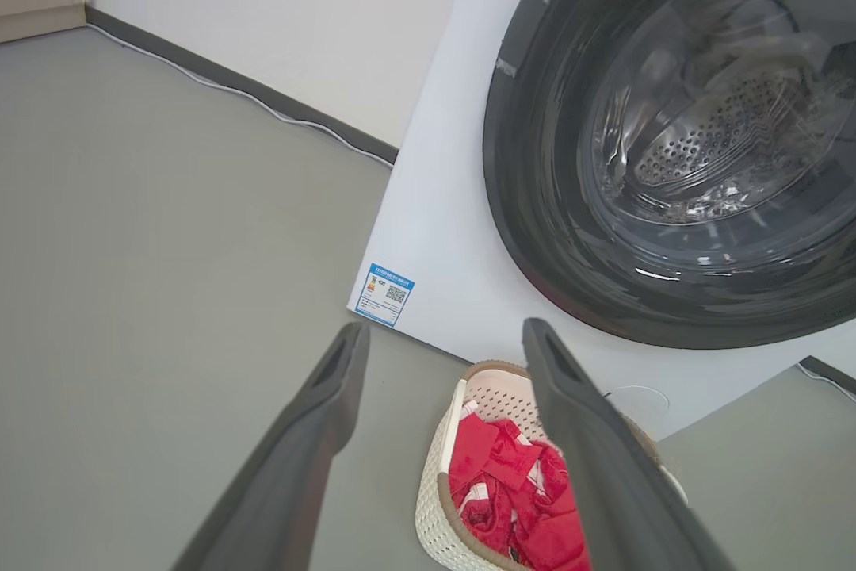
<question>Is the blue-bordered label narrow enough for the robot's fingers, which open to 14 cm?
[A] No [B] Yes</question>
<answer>[B]</answer>
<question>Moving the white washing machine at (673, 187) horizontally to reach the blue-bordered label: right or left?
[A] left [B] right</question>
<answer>[A]</answer>
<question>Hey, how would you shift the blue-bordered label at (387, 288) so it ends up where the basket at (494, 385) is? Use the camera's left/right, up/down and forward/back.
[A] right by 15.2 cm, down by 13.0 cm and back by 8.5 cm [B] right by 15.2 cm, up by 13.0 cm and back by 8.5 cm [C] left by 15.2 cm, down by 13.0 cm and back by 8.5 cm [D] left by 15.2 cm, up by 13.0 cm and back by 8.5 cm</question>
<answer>[A]</answer>
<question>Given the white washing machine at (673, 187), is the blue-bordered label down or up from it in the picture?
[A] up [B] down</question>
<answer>[B]</answer>
